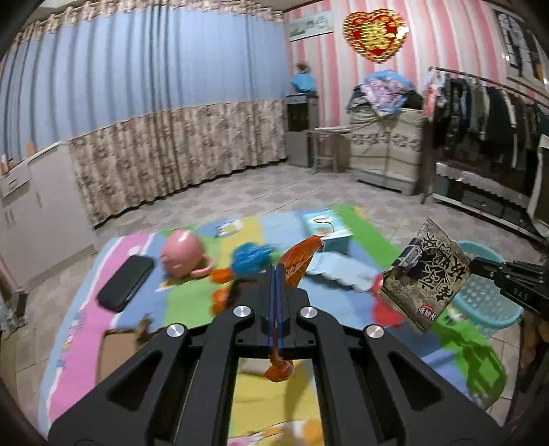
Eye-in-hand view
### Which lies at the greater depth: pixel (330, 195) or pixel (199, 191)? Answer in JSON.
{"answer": "pixel (199, 191)"}

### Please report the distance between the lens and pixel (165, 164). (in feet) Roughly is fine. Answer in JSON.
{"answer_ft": 7}

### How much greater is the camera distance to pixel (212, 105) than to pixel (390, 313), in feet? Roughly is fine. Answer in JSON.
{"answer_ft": 6}

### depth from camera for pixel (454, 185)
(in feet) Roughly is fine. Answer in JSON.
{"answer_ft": 5}

